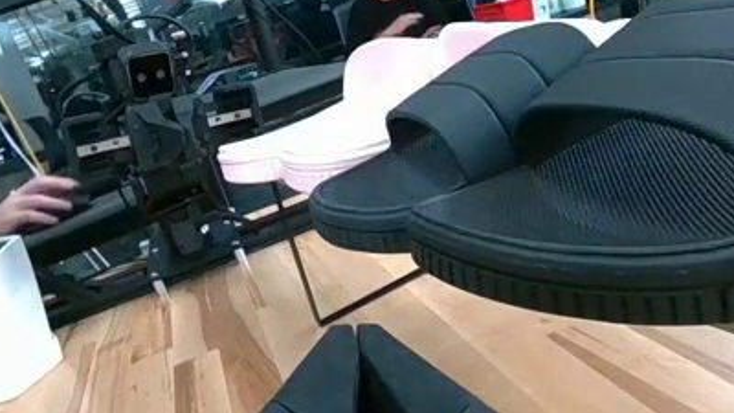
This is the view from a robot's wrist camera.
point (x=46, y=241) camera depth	94.8 centimeters.
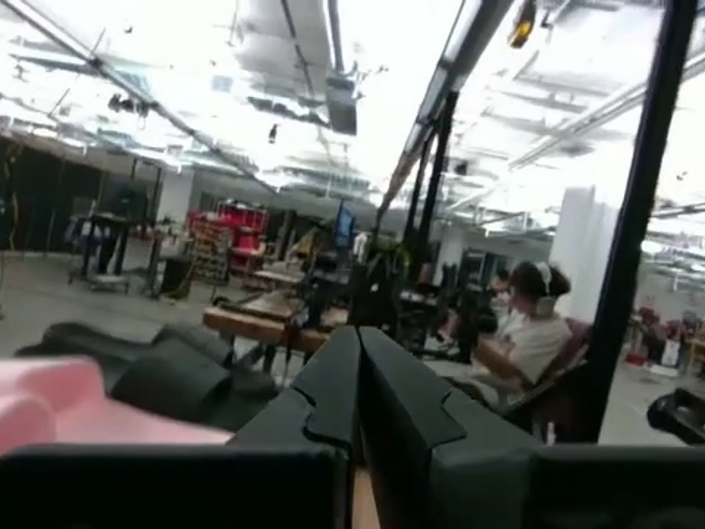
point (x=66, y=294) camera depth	496.5 centimeters.
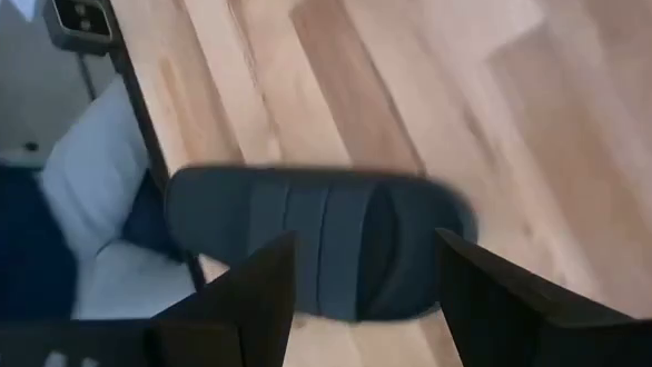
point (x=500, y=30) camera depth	18.8 centimeters.
